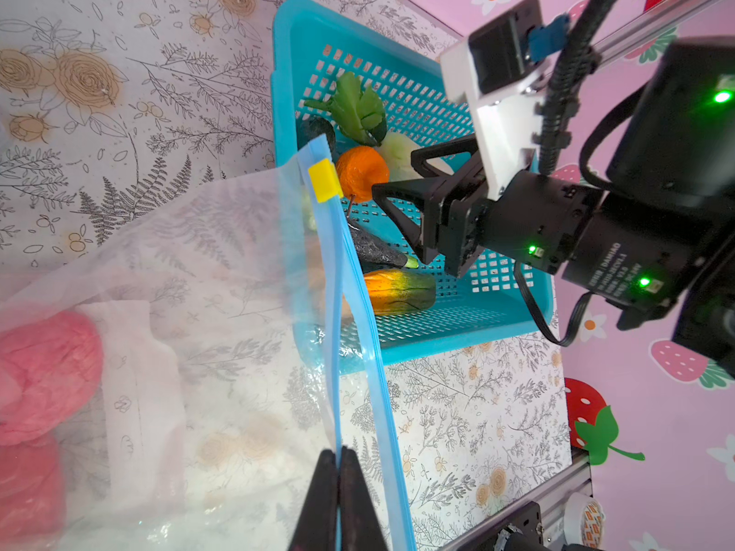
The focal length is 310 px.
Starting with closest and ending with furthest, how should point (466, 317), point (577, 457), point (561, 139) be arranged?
point (561, 139)
point (466, 317)
point (577, 457)

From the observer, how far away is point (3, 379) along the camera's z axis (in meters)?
0.144

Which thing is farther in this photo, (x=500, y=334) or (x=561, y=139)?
(x=500, y=334)

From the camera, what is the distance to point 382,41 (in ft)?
0.928

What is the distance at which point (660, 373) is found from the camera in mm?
582

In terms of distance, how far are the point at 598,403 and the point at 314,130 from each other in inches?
28.28

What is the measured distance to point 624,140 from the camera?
17.8cm

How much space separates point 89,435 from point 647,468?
0.831 metres

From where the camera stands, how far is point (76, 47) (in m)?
0.229

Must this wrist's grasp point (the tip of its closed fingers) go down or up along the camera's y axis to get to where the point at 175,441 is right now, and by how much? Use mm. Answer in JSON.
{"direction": "down", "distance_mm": 71}

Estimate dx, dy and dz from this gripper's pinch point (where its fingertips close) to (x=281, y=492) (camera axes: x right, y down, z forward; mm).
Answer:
(-73, 141, 191)

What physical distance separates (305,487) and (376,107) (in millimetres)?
361

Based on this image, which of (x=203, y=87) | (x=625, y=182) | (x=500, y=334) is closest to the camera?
(x=625, y=182)

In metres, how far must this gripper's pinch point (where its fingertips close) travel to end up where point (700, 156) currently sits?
0.196

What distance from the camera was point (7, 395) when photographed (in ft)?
0.475

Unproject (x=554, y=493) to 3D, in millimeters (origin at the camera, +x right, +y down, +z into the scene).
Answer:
(331, 365, 569)

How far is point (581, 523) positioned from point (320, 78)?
78.6 centimetres

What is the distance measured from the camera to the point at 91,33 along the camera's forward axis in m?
0.236

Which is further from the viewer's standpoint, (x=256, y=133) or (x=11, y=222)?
(x=256, y=133)

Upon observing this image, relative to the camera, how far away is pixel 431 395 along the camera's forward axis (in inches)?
16.36

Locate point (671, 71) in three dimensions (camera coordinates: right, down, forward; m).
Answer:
(0.133, -0.083, 0.154)

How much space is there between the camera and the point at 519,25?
0.568ft

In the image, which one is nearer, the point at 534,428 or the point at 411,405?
the point at 411,405

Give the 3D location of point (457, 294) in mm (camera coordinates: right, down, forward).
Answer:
(128, 28, 462)

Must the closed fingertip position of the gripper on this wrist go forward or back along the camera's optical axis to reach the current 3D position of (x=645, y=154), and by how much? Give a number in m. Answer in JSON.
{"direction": "forward", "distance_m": 0.075}

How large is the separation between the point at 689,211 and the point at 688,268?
1.30 inches

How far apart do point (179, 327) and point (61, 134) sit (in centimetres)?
16.1
